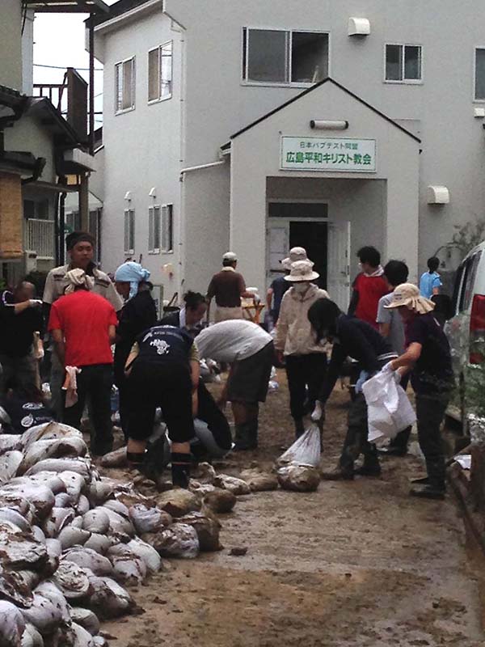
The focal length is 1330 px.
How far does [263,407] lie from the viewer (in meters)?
16.5

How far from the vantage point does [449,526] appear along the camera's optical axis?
9.94 meters

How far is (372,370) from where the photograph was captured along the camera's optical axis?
1140cm

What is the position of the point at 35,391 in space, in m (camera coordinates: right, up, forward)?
(-2.10, -0.68, 13.48)

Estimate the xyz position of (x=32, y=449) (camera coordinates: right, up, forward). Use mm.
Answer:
(-1433, -858, 9078)

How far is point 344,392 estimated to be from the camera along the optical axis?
1783 cm

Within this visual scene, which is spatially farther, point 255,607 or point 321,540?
point 321,540

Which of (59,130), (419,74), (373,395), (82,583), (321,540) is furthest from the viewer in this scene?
(419,74)

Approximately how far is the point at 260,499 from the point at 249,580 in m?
2.72

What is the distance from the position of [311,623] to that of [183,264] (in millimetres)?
21003

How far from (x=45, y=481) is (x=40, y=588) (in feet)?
5.50

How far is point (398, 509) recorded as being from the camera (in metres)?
10.5

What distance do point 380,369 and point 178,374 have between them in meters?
2.18

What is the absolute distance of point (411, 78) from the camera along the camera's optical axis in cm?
2852

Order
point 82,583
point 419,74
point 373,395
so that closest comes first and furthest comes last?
point 82,583 < point 373,395 < point 419,74

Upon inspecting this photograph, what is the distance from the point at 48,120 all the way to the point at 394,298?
41.4ft

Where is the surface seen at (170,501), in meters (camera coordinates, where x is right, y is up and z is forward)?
(-0.49, -1.21, 9.06)

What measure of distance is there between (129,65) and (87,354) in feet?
66.8

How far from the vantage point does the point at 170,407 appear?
10.0 m

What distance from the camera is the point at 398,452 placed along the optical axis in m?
12.9

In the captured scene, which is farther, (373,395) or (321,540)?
(373,395)

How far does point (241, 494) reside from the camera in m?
10.9

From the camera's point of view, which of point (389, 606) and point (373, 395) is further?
point (373, 395)
